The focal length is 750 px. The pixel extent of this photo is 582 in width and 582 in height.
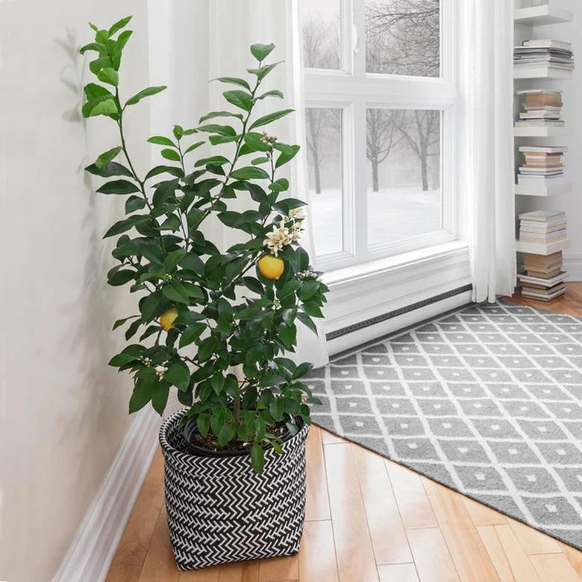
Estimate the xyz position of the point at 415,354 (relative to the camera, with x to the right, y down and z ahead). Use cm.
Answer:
(54, 27, 323)

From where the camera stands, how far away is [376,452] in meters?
2.29

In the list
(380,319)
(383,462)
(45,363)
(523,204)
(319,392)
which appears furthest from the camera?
(523,204)

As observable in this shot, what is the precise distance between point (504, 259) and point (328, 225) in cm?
117

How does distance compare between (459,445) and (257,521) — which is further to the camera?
(459,445)

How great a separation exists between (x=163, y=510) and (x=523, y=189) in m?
2.88

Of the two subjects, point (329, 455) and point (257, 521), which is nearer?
point (257, 521)

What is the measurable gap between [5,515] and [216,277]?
65cm

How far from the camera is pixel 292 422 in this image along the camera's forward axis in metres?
1.74

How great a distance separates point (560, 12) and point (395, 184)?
1378 mm

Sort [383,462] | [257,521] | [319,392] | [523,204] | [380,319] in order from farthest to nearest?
[523,204] → [380,319] → [319,392] → [383,462] → [257,521]

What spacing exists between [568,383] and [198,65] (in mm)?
1788

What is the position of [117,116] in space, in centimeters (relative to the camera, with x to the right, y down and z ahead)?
(-36, -37, 157)

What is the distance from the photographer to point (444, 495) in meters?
2.02

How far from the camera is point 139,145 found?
83.6 inches

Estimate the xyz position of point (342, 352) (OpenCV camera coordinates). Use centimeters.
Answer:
(23, 27, 326)

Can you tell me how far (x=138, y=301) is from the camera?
7.15 feet

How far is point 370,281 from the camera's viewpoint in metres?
3.35

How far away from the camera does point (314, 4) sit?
10.4 ft

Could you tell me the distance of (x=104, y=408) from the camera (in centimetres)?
180

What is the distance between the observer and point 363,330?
333 centimetres

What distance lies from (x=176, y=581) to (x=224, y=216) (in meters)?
0.82

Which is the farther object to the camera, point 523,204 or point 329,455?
point 523,204
